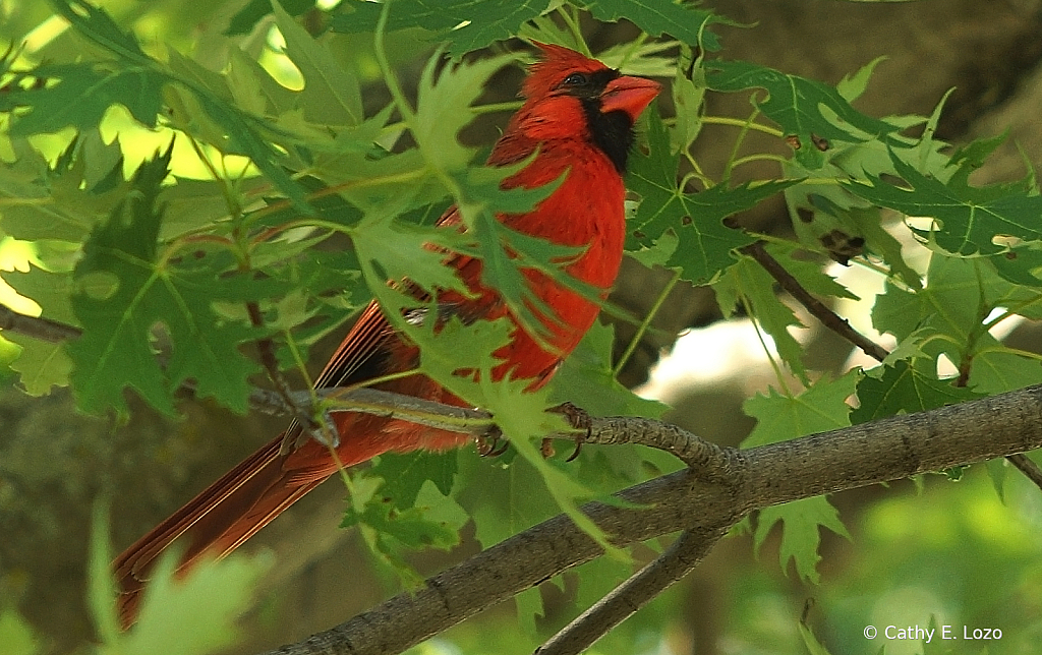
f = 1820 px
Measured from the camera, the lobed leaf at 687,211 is 52.2 centimetres away.
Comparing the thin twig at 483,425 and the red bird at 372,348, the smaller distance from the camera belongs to the thin twig.
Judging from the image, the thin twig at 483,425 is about 12.8 centimetres long.
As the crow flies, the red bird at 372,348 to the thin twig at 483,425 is 12.9 centimetres.
